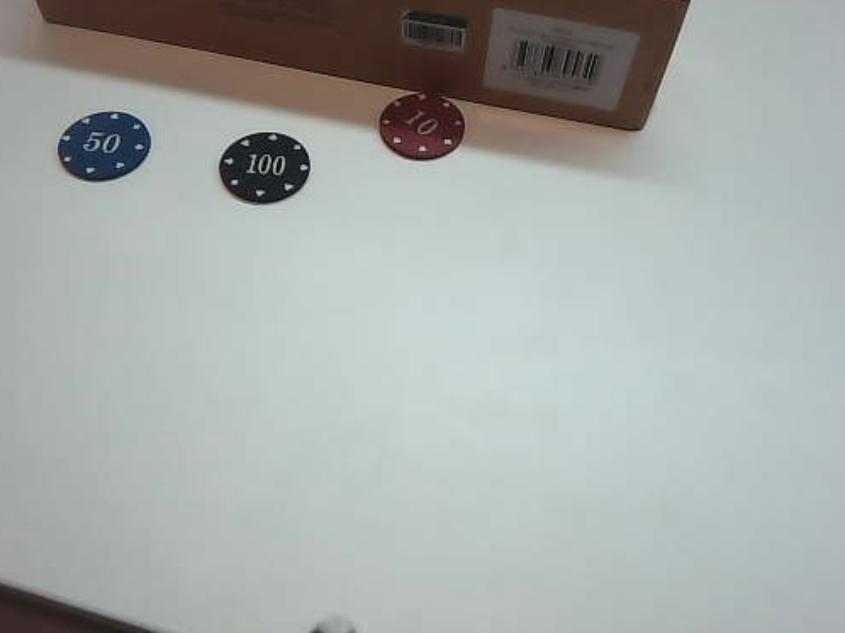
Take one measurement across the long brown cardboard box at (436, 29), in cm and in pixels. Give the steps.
Real span ≈ 27.0 cm
Opposite edges: (89, 29), (681, 29)
Span in pixels = 681 − 89 = 592 px
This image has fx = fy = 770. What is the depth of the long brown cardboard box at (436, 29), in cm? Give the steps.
Distance from the camera = focal length × real span ÷ span in pixels = 770 × 27.0 ÷ 592 = 35.1 cm
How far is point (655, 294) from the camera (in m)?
0.30
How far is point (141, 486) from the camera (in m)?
0.26
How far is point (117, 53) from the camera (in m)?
0.37
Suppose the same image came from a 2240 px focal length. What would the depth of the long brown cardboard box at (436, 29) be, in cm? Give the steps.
Distance from the camera = focal length × real span ÷ span in pixels = 2240 × 27.0 ÷ 592 = 102.2 cm
